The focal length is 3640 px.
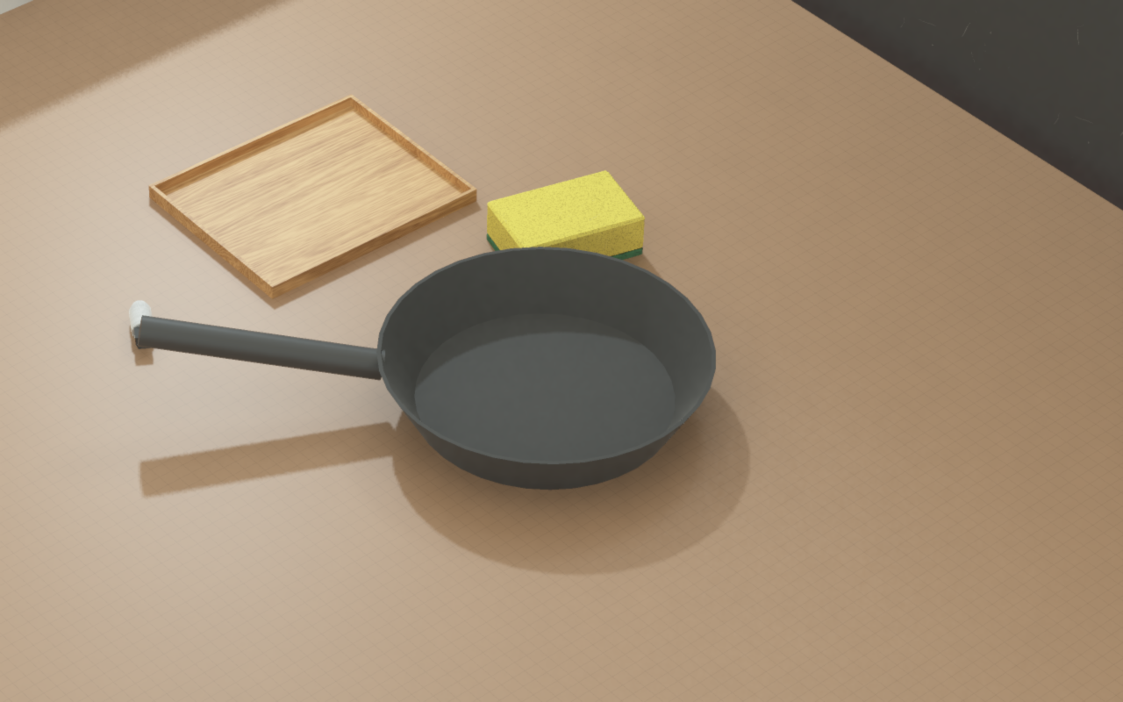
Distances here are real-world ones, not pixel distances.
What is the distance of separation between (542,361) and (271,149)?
326mm

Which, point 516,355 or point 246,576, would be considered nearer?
point 246,576

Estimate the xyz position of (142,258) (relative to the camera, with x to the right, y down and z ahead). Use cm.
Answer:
(-31.2, -6.9, 270.7)

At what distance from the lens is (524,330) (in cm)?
265.0

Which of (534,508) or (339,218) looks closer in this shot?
(534,508)

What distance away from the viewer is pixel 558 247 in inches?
105.67

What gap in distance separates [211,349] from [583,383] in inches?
10.61

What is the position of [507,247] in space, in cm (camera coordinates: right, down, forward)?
(-4.0, -7.7, 269.9)

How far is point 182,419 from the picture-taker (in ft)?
8.423

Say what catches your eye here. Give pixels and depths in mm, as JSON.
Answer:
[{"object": "tray", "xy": [311, 195], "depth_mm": 2768}, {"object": "sponge", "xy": [569, 218], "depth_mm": 2701}]

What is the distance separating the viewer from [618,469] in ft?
8.260

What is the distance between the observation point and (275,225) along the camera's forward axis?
273.8cm

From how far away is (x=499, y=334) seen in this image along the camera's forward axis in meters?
2.645

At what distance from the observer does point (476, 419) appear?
8.436 ft

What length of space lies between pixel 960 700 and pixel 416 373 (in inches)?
18.87

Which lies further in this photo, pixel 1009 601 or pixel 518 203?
pixel 518 203

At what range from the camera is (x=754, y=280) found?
2710 millimetres

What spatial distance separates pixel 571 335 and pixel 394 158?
25.1 cm
